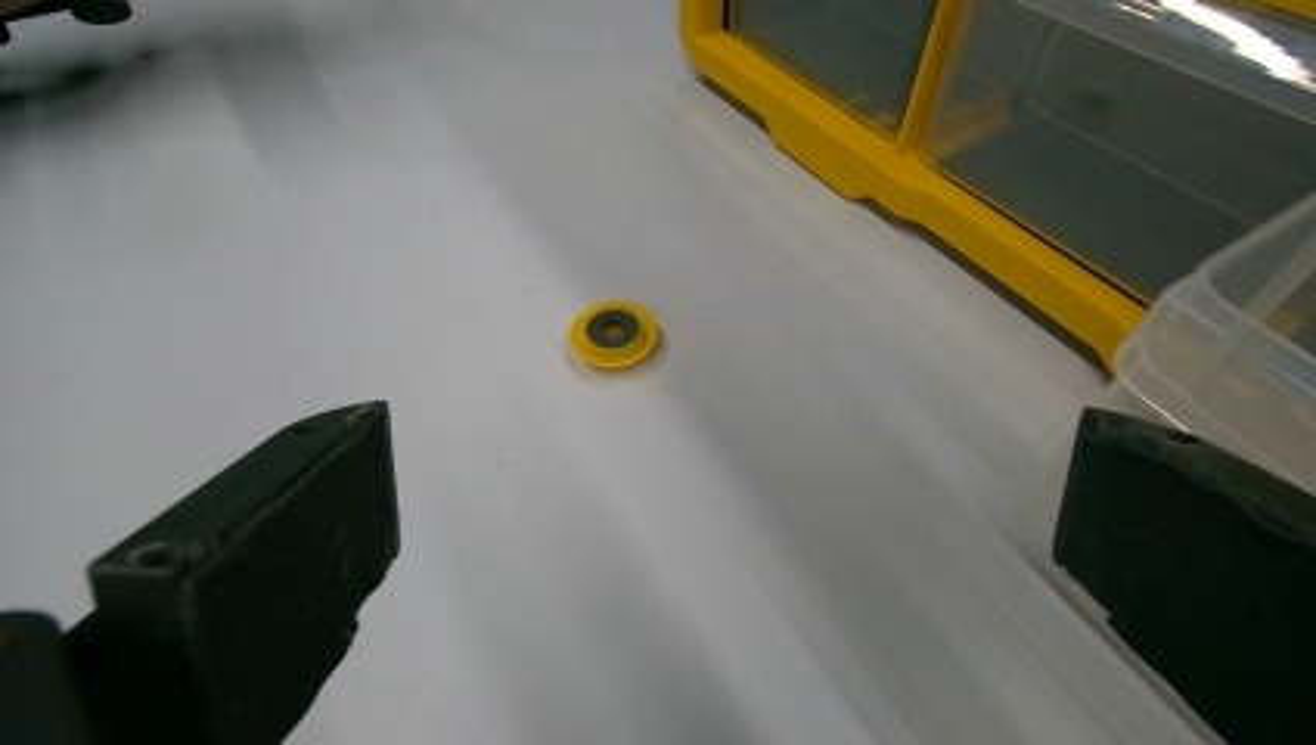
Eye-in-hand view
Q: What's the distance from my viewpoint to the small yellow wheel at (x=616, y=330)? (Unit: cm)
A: 23.1
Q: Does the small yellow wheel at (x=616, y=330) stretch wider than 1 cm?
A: yes
